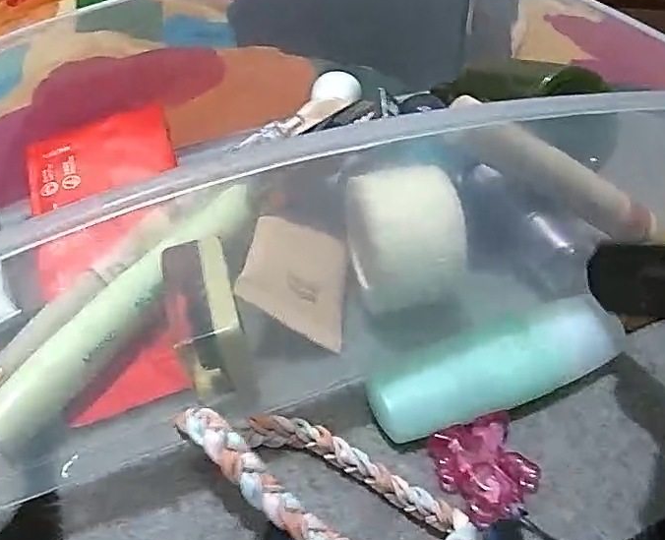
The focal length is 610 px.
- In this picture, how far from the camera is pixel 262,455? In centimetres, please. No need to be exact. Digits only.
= 14
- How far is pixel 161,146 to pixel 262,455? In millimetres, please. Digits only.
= 122
